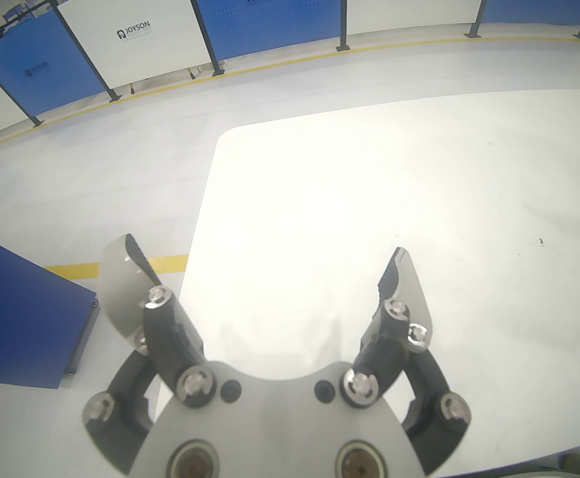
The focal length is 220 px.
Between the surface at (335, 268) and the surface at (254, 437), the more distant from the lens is the surface at (335, 268).
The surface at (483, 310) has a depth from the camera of 239 mm.
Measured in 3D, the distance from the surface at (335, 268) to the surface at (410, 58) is 2870 mm.
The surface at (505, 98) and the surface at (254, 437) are 731 mm apart.
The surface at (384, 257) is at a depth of 289 mm.
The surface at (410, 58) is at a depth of 2144 mm.
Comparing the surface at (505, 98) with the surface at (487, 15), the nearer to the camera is the surface at (505, 98).
